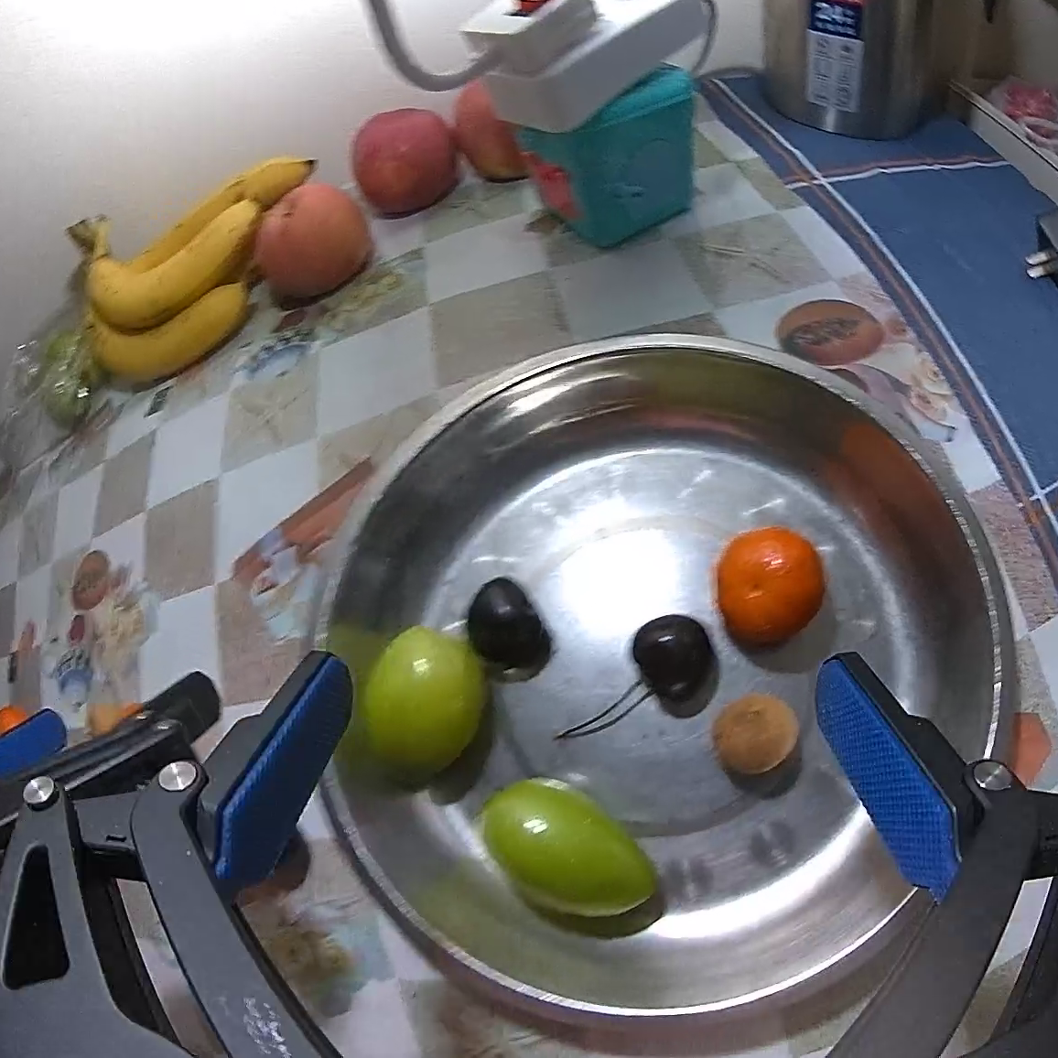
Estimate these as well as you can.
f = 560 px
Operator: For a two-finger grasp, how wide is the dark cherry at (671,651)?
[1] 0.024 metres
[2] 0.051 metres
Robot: [1] 0.024 metres
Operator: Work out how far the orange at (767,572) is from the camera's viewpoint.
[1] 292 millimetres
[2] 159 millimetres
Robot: [2] 159 millimetres
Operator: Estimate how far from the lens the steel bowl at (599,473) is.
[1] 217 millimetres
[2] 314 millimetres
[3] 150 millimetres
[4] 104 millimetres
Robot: [1] 217 millimetres
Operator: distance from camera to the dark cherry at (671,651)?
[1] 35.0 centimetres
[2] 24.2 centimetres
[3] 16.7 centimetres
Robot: [3] 16.7 centimetres
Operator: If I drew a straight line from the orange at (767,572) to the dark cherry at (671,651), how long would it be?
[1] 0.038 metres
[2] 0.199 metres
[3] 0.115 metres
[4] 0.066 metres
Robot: [1] 0.038 metres
